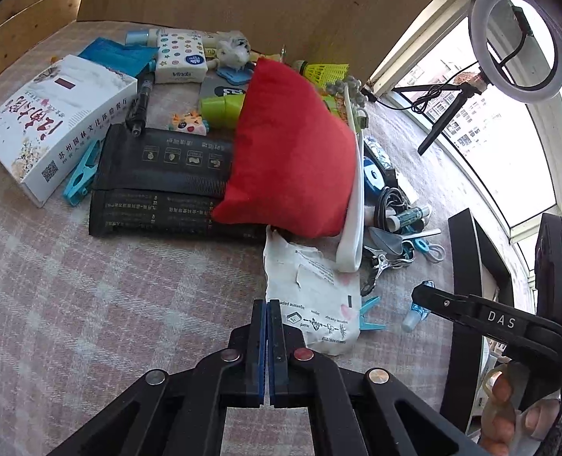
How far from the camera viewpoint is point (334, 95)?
233mm

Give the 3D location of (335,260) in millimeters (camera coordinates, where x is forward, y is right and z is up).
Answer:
(175, 41, -24)

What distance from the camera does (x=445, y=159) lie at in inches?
18.97

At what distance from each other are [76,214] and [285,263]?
0.15 metres

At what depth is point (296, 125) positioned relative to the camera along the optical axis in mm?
131

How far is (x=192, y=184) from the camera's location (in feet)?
0.47

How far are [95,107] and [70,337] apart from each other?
15.4 centimetres

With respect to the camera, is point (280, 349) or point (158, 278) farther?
point (158, 278)

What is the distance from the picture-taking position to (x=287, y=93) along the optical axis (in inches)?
5.01

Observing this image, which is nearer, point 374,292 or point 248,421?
point 248,421

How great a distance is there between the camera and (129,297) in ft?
0.39

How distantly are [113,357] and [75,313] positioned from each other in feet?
0.12

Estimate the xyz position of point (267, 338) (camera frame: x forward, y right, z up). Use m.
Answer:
(0.089, -0.005, -0.044)

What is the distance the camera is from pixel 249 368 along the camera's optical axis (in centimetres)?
6.8

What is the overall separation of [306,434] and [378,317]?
0.12m

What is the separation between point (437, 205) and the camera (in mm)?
340

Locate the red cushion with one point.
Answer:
(291, 151)

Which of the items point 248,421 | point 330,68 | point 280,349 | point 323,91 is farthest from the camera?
point 330,68
